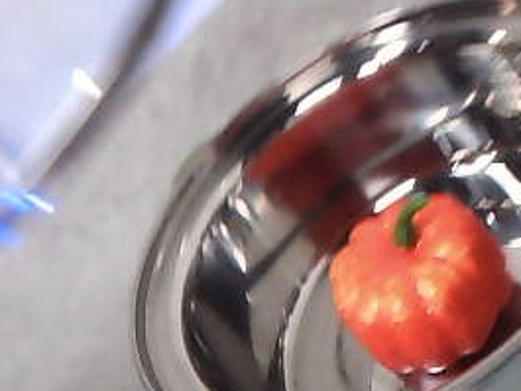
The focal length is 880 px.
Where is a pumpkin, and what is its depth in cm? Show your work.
Location: (421, 283)
Endpoints: (355, 339), (487, 230)
Size in pixels = √((487 - 355)² + (339 - 230)²) = 171 px
True size ≈ 7.4 cm
Distance = focal length × true size / size in pixels = 880 × 7.4 / 171 = 38.1 cm
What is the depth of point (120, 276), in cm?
66.5
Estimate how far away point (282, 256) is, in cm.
44.6
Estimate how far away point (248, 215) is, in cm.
42.7
